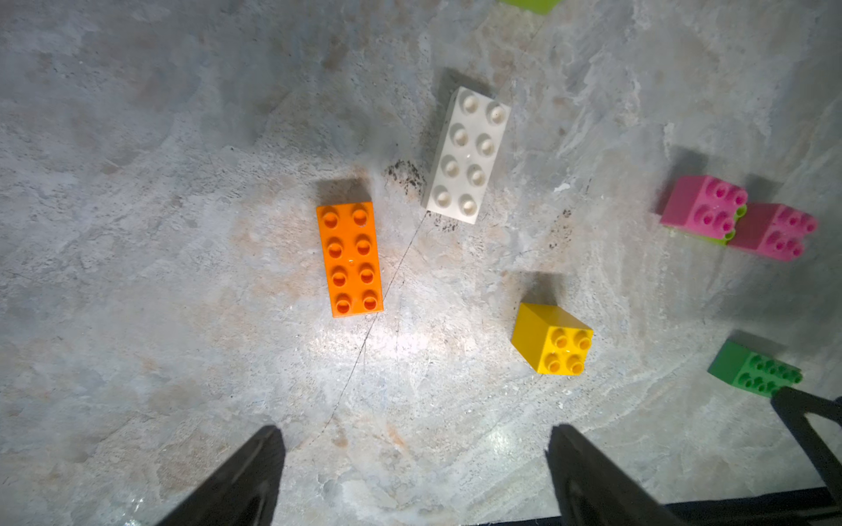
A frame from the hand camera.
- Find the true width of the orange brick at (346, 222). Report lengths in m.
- About 0.031 m across.
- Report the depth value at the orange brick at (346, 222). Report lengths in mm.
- Roughly 169 mm.
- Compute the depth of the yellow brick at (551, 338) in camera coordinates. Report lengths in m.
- It's about 0.188 m away.
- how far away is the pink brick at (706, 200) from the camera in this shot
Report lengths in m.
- Depth: 0.191 m.
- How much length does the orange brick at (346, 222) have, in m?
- Probably 0.062 m.
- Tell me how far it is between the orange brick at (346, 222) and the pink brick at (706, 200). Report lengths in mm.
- 229 mm
